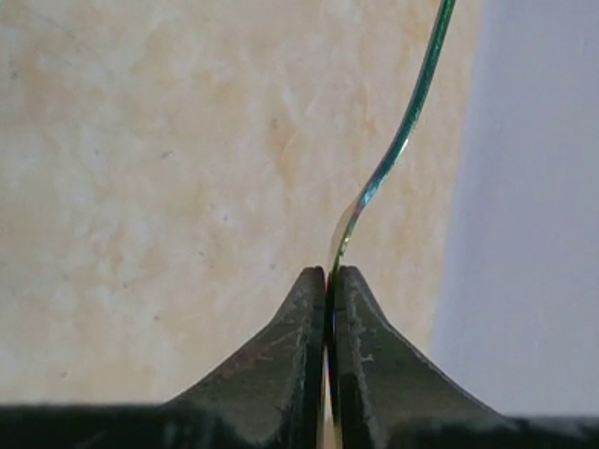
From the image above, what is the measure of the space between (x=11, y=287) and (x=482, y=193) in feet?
1.467

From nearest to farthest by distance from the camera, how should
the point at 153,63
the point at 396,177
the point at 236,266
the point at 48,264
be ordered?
the point at 48,264 < the point at 153,63 < the point at 236,266 < the point at 396,177

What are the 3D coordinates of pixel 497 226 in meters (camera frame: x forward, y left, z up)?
(0.606, -0.186, -0.002)

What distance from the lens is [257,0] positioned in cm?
37.0

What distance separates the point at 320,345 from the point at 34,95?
216 mm

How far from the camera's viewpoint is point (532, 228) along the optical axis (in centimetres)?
58.7

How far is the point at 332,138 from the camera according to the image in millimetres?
444

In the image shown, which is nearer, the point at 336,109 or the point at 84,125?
the point at 84,125

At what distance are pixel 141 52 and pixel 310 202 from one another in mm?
161

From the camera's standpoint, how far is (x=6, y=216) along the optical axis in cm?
27.6

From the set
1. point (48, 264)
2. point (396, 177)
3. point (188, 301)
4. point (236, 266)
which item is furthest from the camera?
point (396, 177)

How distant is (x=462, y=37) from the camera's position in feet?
1.892

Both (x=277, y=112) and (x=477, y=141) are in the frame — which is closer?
(x=277, y=112)

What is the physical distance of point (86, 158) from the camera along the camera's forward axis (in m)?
0.300

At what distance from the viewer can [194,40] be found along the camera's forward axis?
33.9 centimetres

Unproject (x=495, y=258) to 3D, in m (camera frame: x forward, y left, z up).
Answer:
(0.604, -0.183, -0.032)

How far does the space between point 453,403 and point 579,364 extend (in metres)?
0.537

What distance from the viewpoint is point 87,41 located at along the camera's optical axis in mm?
292

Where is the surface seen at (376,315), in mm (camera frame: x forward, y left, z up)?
(115, -14, -16)

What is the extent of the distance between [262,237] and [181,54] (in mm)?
121

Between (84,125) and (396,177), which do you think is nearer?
(84,125)

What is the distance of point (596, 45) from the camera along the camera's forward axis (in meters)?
0.565

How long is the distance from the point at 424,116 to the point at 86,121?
1.041 feet
